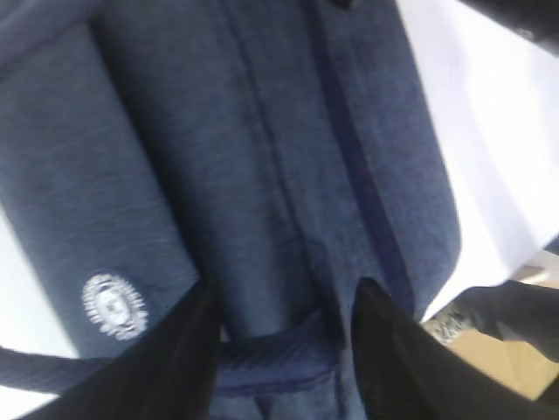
Camera distance of the surface at (490, 396)? 6.8 cm
Not the pixel distance, the real one: how far is the surface at (490, 396) from the surface at (43, 347)? 29.2 cm
Need depth of the surface at (171, 362) from the camera. 7.9 cm
Which has the lower depth value, the surface at (43, 347) or the surface at (124, 391)? The surface at (124, 391)
Report the depth value at the surface at (15, 341). 27.5 cm
dist the surface at (15, 341) to the surface at (411, 402)? 28.0 cm
